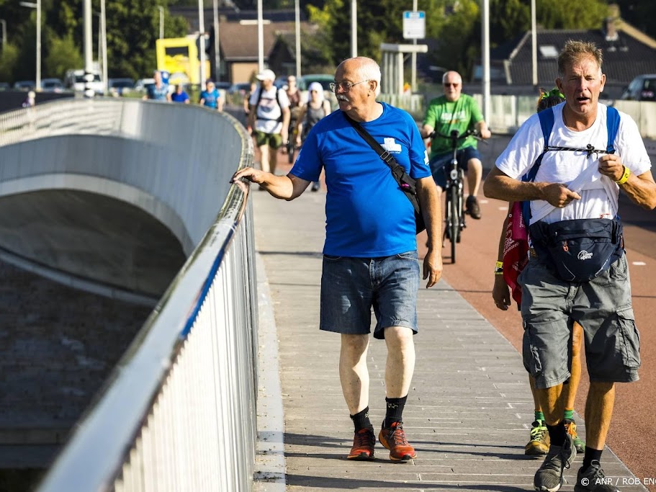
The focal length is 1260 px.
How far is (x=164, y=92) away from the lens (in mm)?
31905

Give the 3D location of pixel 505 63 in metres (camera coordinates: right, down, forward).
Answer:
(11.27, -11.59, 79.94)

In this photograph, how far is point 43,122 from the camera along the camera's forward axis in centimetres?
2623

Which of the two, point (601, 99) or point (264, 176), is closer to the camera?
point (264, 176)

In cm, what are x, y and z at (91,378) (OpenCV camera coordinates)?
(-506, 284, 2701)

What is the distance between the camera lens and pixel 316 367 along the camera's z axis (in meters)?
7.69

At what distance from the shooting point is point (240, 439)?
442 centimetres

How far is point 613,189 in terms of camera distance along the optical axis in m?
5.08

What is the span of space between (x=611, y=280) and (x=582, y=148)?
1.80 ft

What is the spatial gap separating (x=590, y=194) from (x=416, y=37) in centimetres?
4215

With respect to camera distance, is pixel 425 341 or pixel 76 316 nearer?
pixel 425 341

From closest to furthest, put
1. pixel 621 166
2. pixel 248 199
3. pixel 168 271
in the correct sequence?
1. pixel 621 166
2. pixel 248 199
3. pixel 168 271

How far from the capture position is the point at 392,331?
5.54 metres

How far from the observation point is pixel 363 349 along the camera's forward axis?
18.6ft

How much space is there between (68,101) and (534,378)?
21.2 metres

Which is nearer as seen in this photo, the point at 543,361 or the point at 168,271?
the point at 543,361

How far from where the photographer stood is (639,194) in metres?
5.07

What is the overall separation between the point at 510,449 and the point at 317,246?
8.09 m

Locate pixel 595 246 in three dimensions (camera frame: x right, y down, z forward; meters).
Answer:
(1.06, 0.00, 5.01)

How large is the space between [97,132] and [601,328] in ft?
60.5

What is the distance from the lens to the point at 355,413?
223 inches

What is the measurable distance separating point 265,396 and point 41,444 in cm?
1695

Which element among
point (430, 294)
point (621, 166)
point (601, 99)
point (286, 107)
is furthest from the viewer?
point (601, 99)
